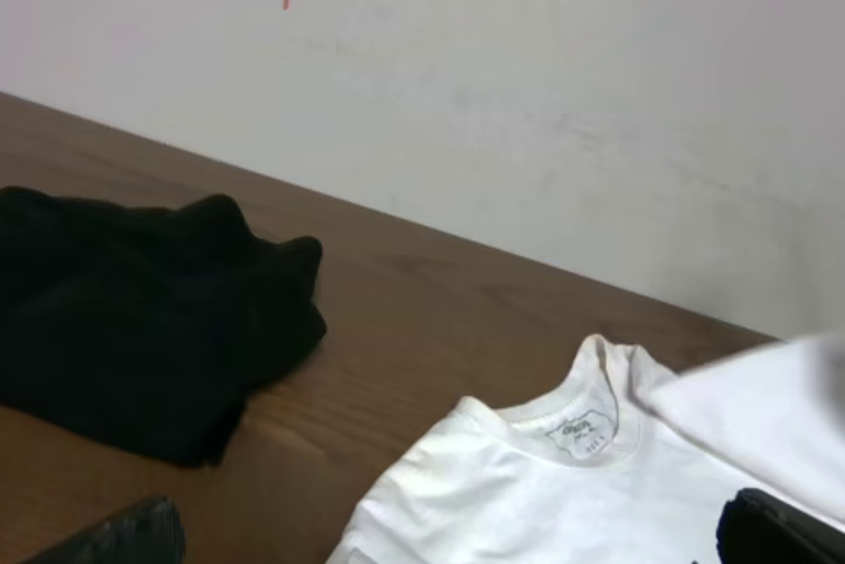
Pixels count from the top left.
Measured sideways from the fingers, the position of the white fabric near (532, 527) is 4.2 centimeters to the right.
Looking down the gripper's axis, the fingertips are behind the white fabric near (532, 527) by 15.4 centimeters.
